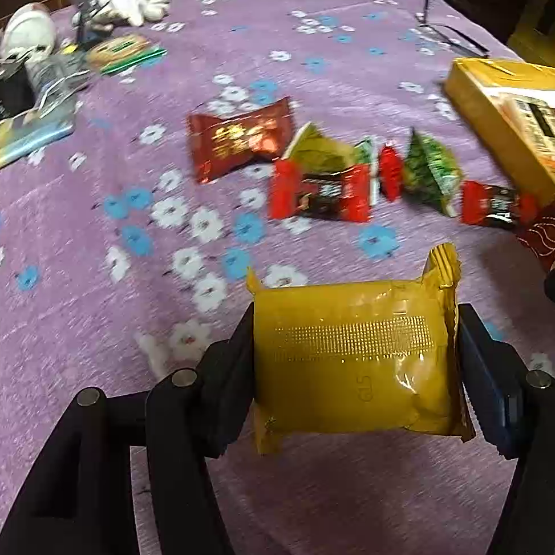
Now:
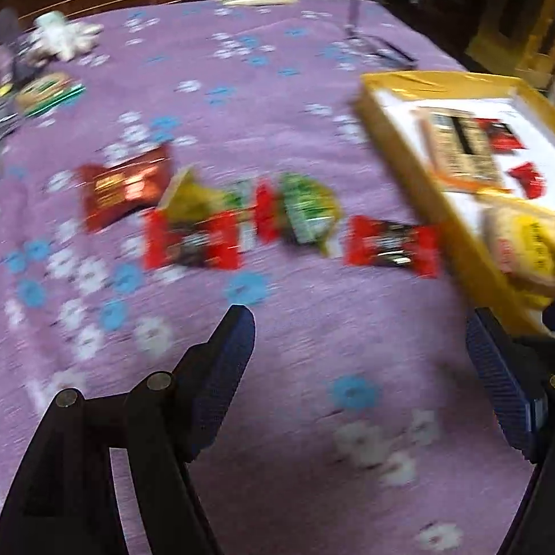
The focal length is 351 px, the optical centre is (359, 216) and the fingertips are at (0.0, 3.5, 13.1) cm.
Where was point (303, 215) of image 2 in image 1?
[436, 172]
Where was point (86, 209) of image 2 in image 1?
[193, 159]
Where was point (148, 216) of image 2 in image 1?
[267, 168]
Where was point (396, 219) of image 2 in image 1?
[502, 186]
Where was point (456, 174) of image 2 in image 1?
[543, 153]
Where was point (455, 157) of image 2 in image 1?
[539, 138]
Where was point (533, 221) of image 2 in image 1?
out of view
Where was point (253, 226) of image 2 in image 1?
[378, 183]
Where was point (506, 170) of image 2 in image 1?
out of view
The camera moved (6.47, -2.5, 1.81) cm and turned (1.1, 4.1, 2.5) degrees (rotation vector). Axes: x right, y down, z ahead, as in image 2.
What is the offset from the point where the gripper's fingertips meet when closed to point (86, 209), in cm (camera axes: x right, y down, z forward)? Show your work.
Match in image 1: (193, 159)
Lens distortion: too large to triangulate
Depth ≈ 18.9 cm
Right of the camera ≈ -18.9 cm
Down from the camera ≈ -0.5 cm
Offset = (right, down, depth) - fingertips = (-18.9, -0.5, 18.9) - (0.0, 3.5, 13.1) = (-18.9, -4.0, 5.8) cm
Is that point where the fingertips would close? no
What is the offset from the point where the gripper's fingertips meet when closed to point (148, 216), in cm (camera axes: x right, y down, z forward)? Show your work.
Match in image 1: (267, 168)
Lens distortion: too large to triangulate
Depth ≈ 19.0 cm
Right of the camera ≈ -13.2 cm
Down from the camera ≈ 0.0 cm
Offset = (right, down, depth) - fingertips = (-13.2, 0.0, 19.0) - (0.0, 3.5, 13.1) = (-13.2, -3.5, 5.9) cm
Is that point where the fingertips would close? no
